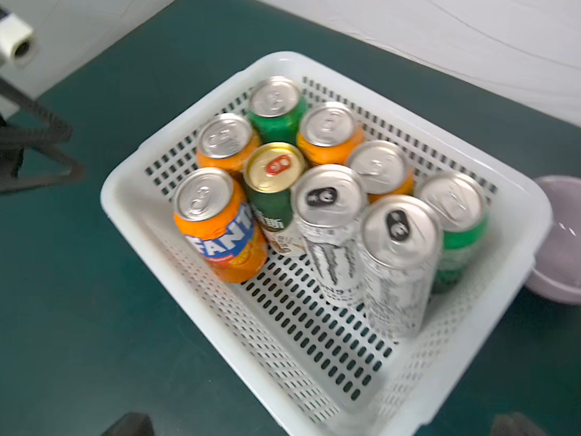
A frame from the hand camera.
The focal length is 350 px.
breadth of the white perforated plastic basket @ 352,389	0.355 m
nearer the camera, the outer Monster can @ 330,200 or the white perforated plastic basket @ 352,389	the outer Monster can
